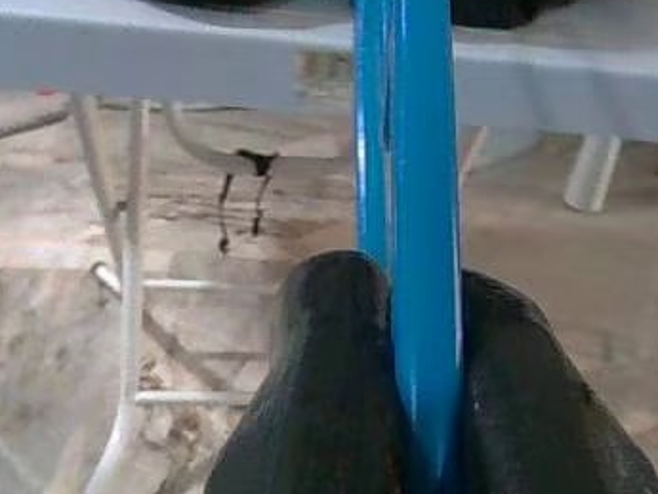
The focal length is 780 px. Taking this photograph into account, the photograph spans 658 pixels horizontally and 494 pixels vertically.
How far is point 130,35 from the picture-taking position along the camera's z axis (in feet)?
1.261

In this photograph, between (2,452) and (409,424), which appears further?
(2,452)

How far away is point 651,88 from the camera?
424mm

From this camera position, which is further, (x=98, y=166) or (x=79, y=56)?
(x=98, y=166)

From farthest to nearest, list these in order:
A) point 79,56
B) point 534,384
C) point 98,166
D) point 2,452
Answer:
point 2,452, point 98,166, point 79,56, point 534,384

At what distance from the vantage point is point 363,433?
2.48 inches

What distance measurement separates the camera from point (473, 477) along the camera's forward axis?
62 mm

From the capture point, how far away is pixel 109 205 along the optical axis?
2.876 ft

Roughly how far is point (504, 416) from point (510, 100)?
0.376m

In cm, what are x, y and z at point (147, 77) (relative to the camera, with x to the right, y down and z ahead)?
(-9.1, -8.6, 39.7)

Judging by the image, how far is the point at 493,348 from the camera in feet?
0.229

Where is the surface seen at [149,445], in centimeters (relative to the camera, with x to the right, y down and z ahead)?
(-23.9, 26.5, 105.3)

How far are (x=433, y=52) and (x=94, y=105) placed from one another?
69.9 centimetres

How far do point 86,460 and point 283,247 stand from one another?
53.8 centimetres

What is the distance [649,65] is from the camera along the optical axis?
42.4 centimetres

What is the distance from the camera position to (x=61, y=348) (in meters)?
1.176

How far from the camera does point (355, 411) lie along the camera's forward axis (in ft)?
0.212

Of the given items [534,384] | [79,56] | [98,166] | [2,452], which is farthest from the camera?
[2,452]

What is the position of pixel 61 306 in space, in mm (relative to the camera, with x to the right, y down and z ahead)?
(-421, 93, 1247)

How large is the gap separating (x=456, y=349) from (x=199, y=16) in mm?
358

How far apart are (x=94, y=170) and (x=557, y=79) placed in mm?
544

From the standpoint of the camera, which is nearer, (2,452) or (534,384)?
(534,384)

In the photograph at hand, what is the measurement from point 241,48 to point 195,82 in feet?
0.098
